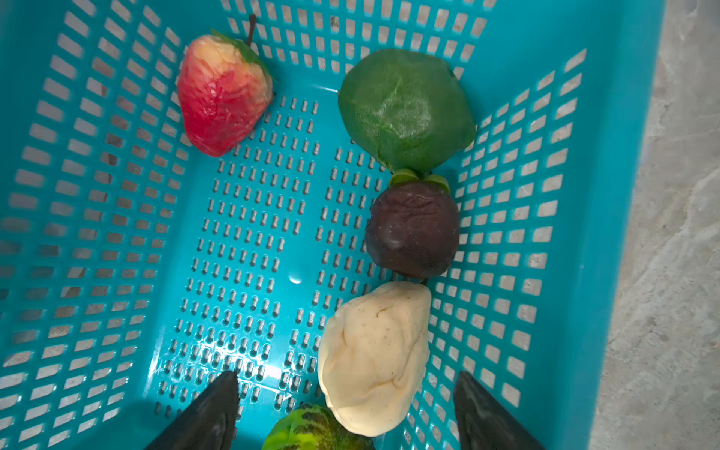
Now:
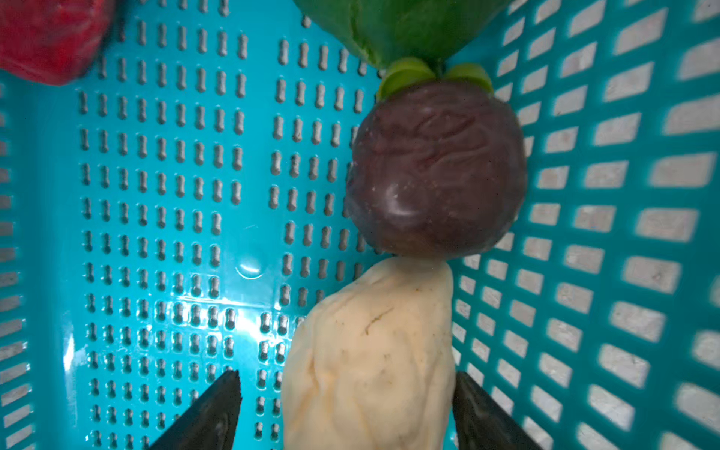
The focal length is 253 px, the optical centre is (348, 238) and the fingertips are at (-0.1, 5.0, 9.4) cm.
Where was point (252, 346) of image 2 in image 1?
[287, 333]
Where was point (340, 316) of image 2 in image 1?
[361, 307]
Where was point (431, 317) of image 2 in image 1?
[415, 313]
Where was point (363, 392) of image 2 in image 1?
[373, 346]
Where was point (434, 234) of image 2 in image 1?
[409, 254]
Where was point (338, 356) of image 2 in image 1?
[359, 327]
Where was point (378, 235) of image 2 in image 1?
[379, 254]
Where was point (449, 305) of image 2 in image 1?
[426, 310]
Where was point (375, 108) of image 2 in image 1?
[385, 190]
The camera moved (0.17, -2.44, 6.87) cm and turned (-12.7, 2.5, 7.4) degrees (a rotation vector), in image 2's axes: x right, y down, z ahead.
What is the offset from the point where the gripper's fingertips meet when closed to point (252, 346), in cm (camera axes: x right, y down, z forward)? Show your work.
Same point in image 1: (287, 333)
Lens distortion: small
Without the rotation = (287, 333) rotated by (12.7, -2.5, -7.4) degrees = (288, 281)
Parallax in y = 281 - 346 = -65 px
Pixels from centre = 281 - 238 = 43 px
Depth = (focal length * move down - pixels from centre * move ahead) / parallax = (253 * (-2.44) - 43 * 6.87) / (-65) = (-617.32 - 295.41) / (-65) = -912.73 / (-65) = 14.0 cm
Right of the camera ≈ -5.3 cm
Down from the camera ≈ 5.6 cm
From the fingertips = (right, down, depth) - fingertips = (-5.3, 5.6, 14.0) - (-0.1, 5.0, 9.4) = (-5.2, 0.6, 4.6) cm
Between the fingers? no
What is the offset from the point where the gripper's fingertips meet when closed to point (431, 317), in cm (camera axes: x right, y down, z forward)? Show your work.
Same point in image 1: (415, 313)
Lens distortion: small
Without the rotation = (415, 313) rotated by (12.7, -2.5, -7.4) degrees = (406, 247)
Parallax in y = 247 - 317 = -70 px
Pixels from centre = 247 - 238 = 9 px
Depth = (focal length * move down - pixels from centre * move ahead) / parallax = (253 * (-2.44) - 9 * 6.87) / (-70) = (-617.32 - 61.83) / (-70) = -679.15 / (-70) = 9.7 cm
Right of the camera ≈ 3.2 cm
Down from the camera ≈ 2.8 cm
From the fingertips = (right, down, depth) - fingertips = (3.2, 2.8, 9.7) - (-0.1, 5.0, 9.4) = (3.3, -2.2, 0.3) cm
Between the fingers? no
